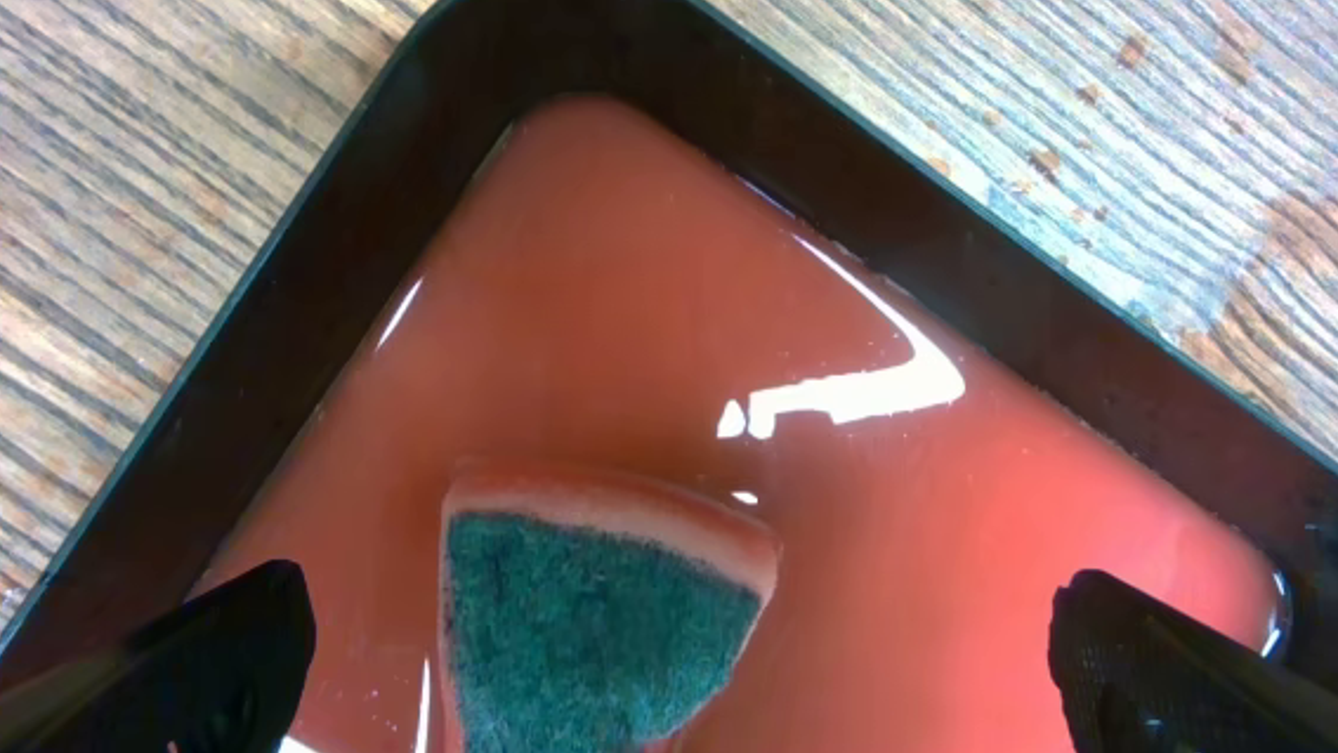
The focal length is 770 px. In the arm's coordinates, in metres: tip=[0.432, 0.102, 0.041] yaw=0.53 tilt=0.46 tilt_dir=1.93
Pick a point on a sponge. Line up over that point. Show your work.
Sponge: pixel (605, 572)
Spot straight below the gripper: (669, 571)
Error right in the image ~ -0.009 m
Error up in the image ~ 0.001 m
Image right, in the arm's axes = (cos(yaw), sin(yaw)) = (cos(0.53), sin(0.53)) = (0.863, 0.506)
Image up, in the arm's axes = (-sin(yaw), cos(yaw)) = (-0.506, 0.863)
Move = error right * image right + error up * image up = -0.009 * (0.863, 0.506) + 0.001 * (-0.506, 0.863) = (-0.008, -0.004) m
Goal = tip + move = (0.432, 0.102) + (-0.008, -0.004) = (0.424, 0.098) m
Distance to move = sqrt((-0.008)**2 + (-0.004)**2) = 0.009 m
Already lined up (within 0.02 m)? 0.009 < 0.02, so yes
